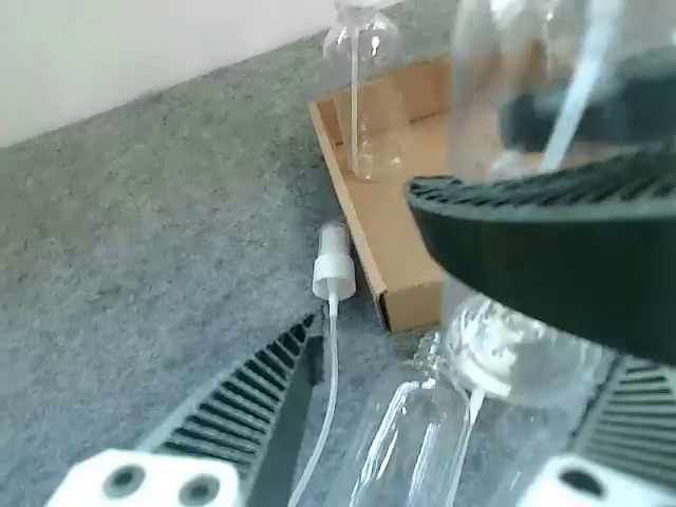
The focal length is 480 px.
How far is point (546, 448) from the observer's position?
0.20 meters

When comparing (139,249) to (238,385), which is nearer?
(238,385)

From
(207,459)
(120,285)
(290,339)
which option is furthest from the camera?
(120,285)

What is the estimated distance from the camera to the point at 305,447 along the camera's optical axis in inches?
8.49

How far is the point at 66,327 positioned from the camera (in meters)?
0.28

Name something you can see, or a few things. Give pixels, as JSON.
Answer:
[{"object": "uncapped clear bottle", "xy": [423, 445]}]

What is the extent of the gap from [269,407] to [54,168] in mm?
362

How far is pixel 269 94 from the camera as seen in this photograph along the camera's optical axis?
1.233 ft

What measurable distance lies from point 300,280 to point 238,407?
17.3cm

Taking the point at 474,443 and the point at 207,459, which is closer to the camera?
the point at 207,459

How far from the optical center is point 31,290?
0.30 meters

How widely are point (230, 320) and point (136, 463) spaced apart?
18.7 centimetres

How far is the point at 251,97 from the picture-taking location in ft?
1.24

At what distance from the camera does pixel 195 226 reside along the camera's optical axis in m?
0.31

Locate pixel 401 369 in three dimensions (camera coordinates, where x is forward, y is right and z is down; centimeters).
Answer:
(22.9, 3.1, 5.6)

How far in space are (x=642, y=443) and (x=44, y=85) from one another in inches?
18.67

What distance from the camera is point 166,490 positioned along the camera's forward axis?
71 mm

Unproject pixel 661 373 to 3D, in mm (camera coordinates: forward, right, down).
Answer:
(89, 61, 23)
